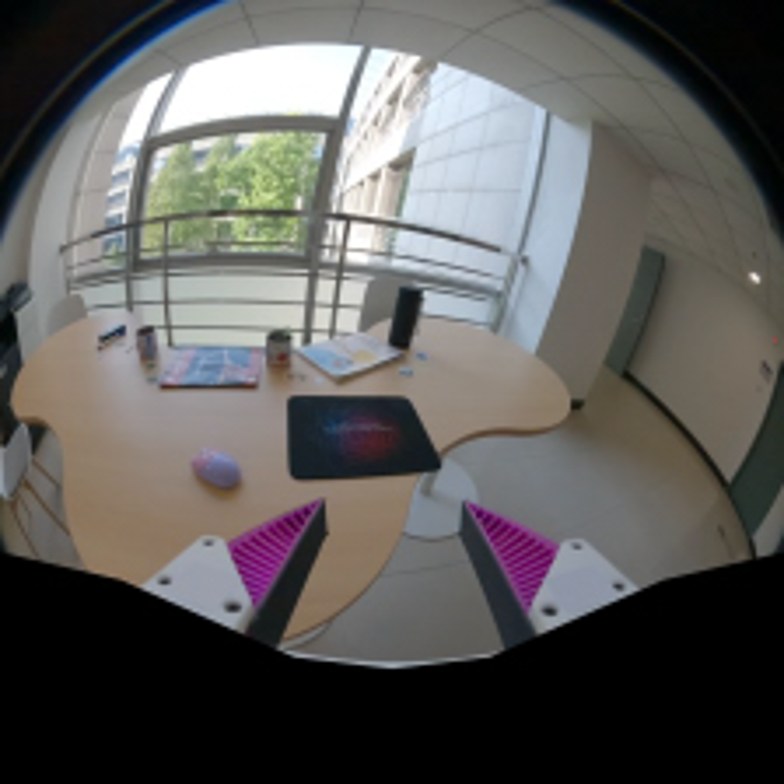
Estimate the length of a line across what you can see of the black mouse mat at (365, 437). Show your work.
Real size ≈ 29.5 cm
Endpoints: (288, 437), (428, 437)
Apparent size = 428 - 288 = 140 px
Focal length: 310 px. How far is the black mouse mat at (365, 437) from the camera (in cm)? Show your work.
Distance = focal length * real size / apparent size = 310 * 29.5 / 140 = 65.3 cm
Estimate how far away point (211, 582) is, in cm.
6.9
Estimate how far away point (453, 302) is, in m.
2.42
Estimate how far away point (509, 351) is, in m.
1.25
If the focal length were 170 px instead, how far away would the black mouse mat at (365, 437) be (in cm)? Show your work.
Distance = focal length * real size / apparent size = 170 * 29.5 / 140 = 35.8 cm
